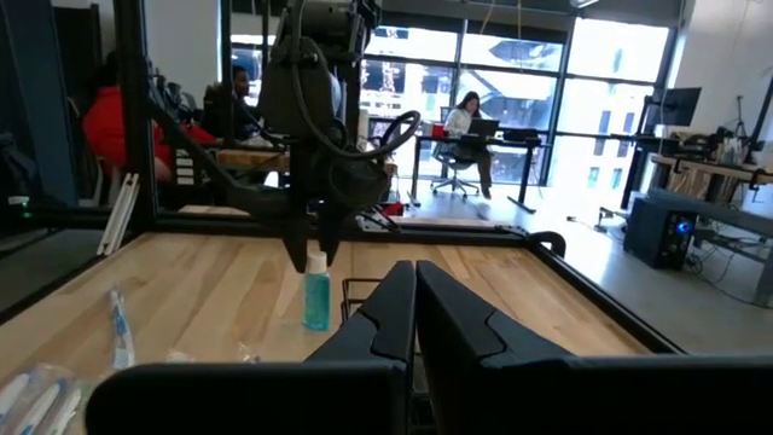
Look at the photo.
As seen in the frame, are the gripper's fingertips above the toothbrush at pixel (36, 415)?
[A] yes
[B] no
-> A
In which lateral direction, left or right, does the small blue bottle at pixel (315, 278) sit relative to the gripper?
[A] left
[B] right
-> A
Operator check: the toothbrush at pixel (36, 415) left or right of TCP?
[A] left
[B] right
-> A
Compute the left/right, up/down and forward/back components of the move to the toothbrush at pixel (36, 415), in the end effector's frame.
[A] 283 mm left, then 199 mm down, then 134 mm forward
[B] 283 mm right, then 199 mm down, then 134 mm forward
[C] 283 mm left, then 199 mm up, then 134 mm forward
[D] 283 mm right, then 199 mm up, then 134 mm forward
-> A
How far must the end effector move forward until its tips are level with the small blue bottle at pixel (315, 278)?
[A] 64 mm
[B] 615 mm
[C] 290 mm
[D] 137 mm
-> C
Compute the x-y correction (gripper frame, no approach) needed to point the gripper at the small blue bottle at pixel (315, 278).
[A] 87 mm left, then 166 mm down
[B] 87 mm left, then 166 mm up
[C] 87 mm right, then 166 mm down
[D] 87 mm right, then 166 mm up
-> A
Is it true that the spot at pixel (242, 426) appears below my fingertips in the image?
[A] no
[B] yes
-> B
